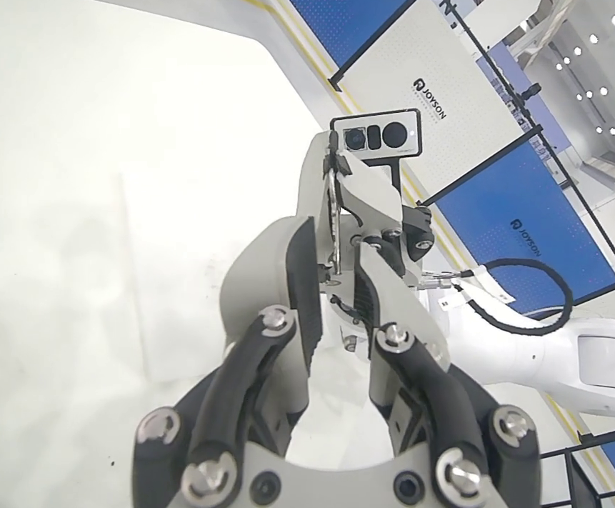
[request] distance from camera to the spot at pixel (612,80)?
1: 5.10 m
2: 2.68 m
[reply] 1
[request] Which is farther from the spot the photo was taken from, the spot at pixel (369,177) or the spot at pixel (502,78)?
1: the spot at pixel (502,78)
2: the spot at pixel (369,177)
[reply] 1
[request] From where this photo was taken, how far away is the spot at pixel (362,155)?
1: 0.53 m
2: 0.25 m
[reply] 2
